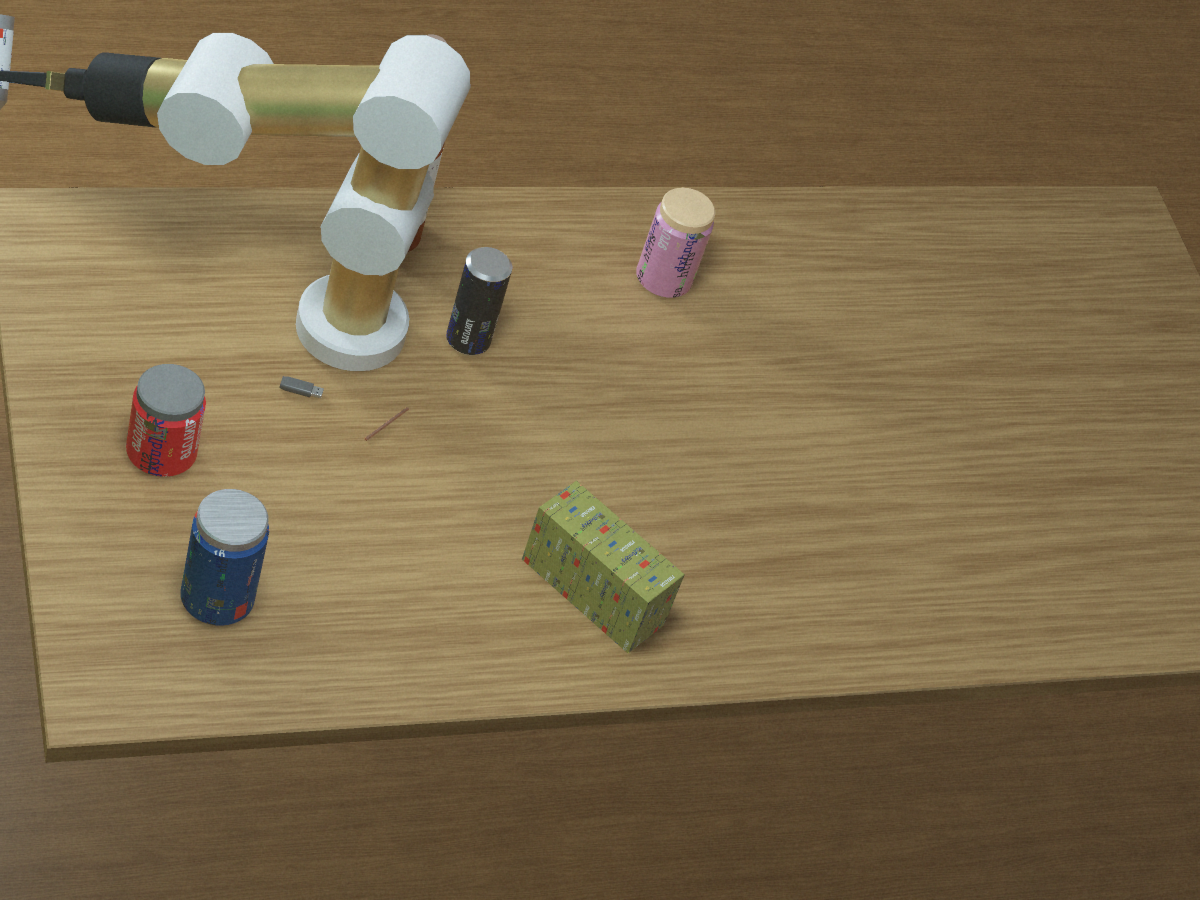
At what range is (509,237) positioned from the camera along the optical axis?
3.210 metres

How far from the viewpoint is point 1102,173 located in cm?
490.6

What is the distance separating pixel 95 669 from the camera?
8.806 feet

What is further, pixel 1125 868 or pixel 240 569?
pixel 1125 868

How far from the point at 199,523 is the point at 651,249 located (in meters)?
0.751

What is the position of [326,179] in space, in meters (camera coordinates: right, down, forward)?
(-0.457, -0.452, 4.442)

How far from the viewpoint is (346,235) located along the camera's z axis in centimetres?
287.1

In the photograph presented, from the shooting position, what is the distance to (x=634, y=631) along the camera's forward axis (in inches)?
111.00

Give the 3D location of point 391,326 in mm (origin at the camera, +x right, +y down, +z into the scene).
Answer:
(-238, -141, 3026)

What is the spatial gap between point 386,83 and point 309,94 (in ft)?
0.288

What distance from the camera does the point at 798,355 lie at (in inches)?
125.67

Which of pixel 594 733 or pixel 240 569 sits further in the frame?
pixel 594 733

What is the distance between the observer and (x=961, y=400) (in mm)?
3205

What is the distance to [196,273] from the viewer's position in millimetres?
3058

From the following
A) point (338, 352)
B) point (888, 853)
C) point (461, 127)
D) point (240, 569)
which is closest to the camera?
point (240, 569)

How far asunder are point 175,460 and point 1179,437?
123.4 centimetres

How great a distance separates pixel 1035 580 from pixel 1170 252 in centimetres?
63.3
